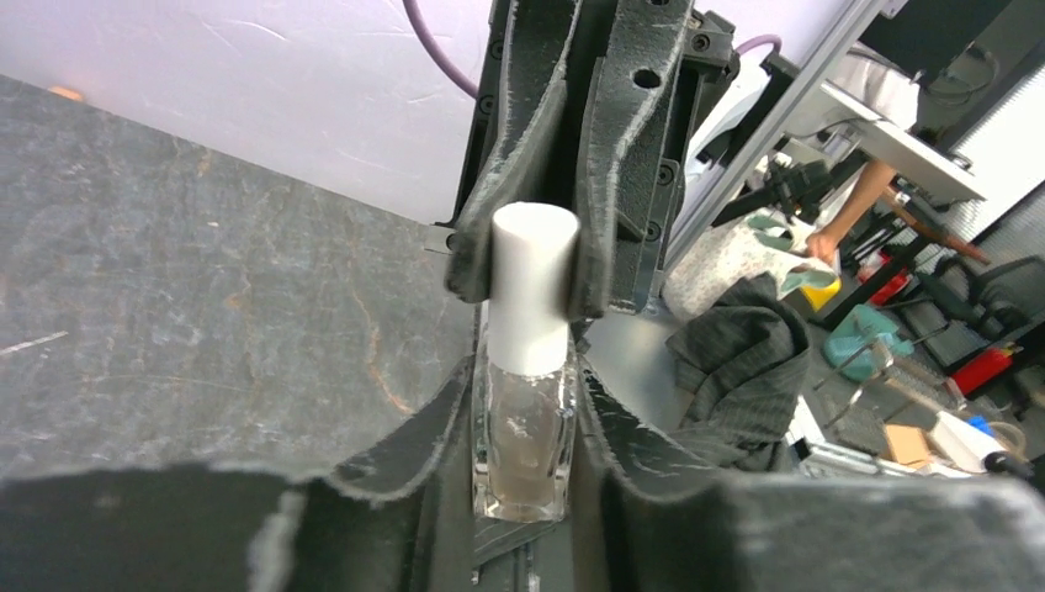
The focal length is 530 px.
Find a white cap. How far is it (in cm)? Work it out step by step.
Position in the image: (535, 227)
Opposite edges: (527, 375), (537, 204)
Apparent size = √((537 - 527)² + (375 - 204)²) = 171 px
Real size ≈ 3.2 cm
Distance = focal length · real size / apparent size = 530 · 3.2 / 171 = 9.9 cm
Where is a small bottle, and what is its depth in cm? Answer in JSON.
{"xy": [524, 385], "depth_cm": 10.4}
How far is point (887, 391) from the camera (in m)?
2.56
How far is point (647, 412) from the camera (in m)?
0.71
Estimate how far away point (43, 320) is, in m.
0.45
